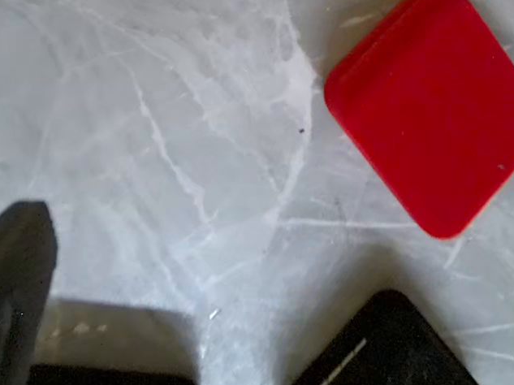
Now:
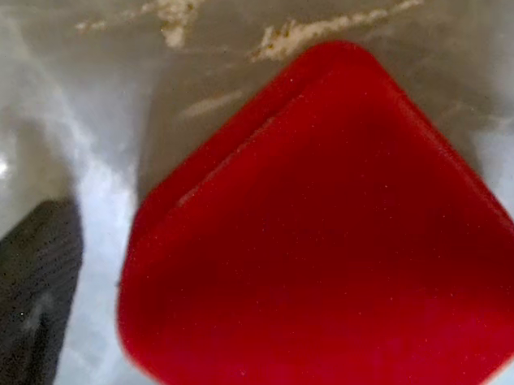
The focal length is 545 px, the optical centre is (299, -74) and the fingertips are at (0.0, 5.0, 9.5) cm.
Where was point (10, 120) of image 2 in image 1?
[259, 18]
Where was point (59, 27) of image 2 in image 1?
out of view
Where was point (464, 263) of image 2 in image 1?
[507, 95]
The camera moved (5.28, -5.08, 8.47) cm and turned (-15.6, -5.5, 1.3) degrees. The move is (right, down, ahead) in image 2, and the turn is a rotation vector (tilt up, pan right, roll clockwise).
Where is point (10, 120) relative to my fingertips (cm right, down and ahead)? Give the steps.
Match in image 1: (259, 18)
Lens distortion: small
Corrected for the turn = (259, 18) rotated by (15.6, 5.5, -1.3) degrees = (312, -131)
Shift in x = 312 - 10 = 302 px
Pixels from centre = 312 - 299 = 13 px
Depth = (focal length * move right - pixels from centre * move ahead) / shift = (545 * 5.28 - 13 * 8.47) / 302 = (2877.6 - 110.11) / 302 = 2767.49 / 302 = 9.2 cm
Right of the camera ~ -4.9 cm
Down from the camera ~ 3.1 cm
From the fingertips = (right, down, depth) - fingertips = (-4.9, 3.1, 9.2) - (0.0, 5.0, 9.5) = (-4.9, -1.9, -0.3) cm
Between the fingers? no
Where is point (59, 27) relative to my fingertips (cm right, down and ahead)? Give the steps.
Match in image 1: out of view, so can't triangulate
Estimated depth ~ 8.9 cm
Right of the camera ~ -3.9 cm
Down from the camera ~ 1.5 cm
From the fingertips = (right, down, depth) - fingertips = (-3.9, 1.5, 8.9) - (0.0, 5.0, 9.5) = (-3.9, -3.5, -0.6) cm
Between the fingers? no
